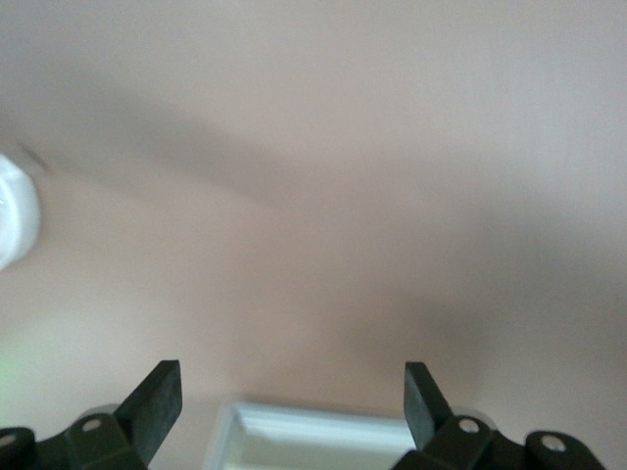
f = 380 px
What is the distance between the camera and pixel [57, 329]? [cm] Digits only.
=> 41.2
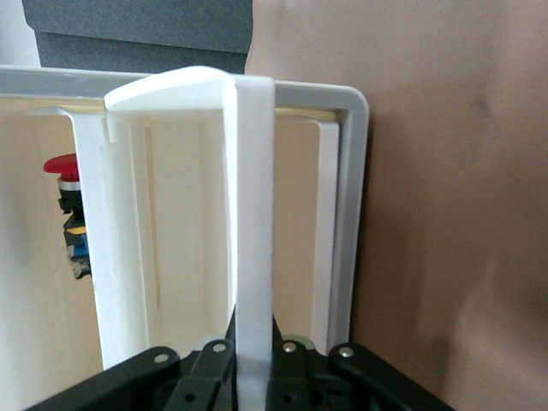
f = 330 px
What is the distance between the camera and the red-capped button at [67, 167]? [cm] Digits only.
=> 18.5
